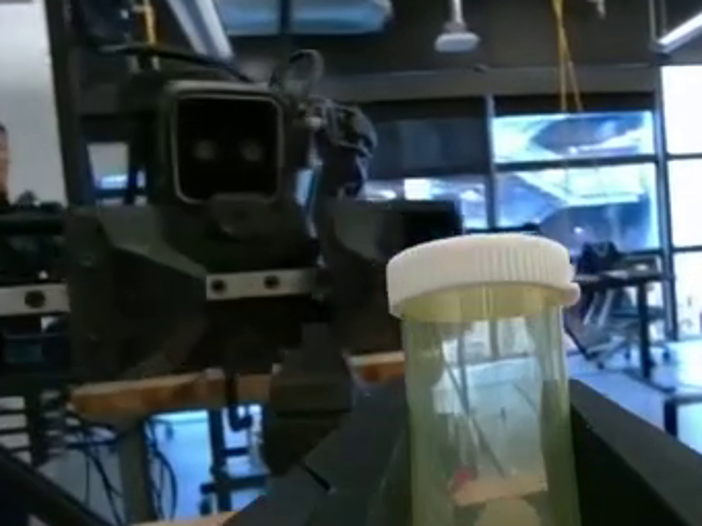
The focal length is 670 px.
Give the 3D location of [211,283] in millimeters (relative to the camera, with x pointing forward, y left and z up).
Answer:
(254, 51, -8)

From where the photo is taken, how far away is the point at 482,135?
402.4 cm

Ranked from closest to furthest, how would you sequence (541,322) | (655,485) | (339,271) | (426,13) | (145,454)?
1. (655,485)
2. (541,322)
3. (339,271)
4. (145,454)
5. (426,13)

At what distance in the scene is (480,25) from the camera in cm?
398.2

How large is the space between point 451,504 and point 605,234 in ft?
14.063

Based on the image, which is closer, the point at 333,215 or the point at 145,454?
the point at 333,215

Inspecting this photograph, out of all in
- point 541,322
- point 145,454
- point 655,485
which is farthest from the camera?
point 145,454

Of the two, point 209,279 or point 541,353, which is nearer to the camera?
point 541,353

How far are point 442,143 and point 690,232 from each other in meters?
1.712

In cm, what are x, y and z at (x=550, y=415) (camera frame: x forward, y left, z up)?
(8.4, -2.6, -2.0)

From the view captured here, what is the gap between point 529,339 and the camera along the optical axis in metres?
0.085

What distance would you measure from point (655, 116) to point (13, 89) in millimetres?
3762

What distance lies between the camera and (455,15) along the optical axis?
12.604 feet

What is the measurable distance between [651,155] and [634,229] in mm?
479

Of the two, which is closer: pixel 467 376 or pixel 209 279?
pixel 467 376

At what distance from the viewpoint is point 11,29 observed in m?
3.999

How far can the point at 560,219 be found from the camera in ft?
13.284

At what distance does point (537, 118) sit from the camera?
402.8cm

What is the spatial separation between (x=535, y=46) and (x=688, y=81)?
1.024m

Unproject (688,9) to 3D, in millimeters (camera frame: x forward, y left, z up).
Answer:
(3970, -2096, 1583)

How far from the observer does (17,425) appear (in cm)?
160.4

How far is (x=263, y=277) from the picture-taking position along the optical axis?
260mm

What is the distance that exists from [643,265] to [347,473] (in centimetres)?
440.3
